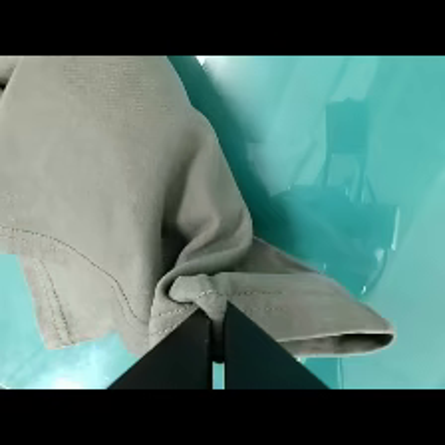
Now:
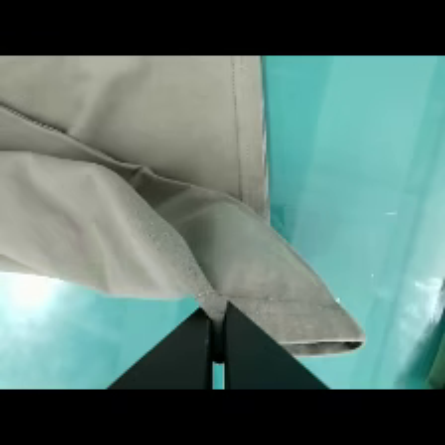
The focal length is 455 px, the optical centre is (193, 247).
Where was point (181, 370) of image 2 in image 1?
on the gripper
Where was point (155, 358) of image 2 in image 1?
on the gripper
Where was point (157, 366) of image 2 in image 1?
on the gripper
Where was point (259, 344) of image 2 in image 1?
on the gripper
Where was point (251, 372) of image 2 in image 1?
on the gripper
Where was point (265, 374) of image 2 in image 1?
on the gripper
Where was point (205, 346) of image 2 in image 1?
on the gripper
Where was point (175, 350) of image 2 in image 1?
on the gripper
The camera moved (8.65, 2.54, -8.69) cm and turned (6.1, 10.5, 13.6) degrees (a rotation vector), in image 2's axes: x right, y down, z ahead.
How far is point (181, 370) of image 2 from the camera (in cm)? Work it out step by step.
In image 1: it moves with the camera, so can't triangulate
Depth ≈ 11.2 cm
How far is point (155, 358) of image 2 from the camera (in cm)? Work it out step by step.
In image 1: it moves with the camera, so can't triangulate
Depth ≈ 11.8 cm
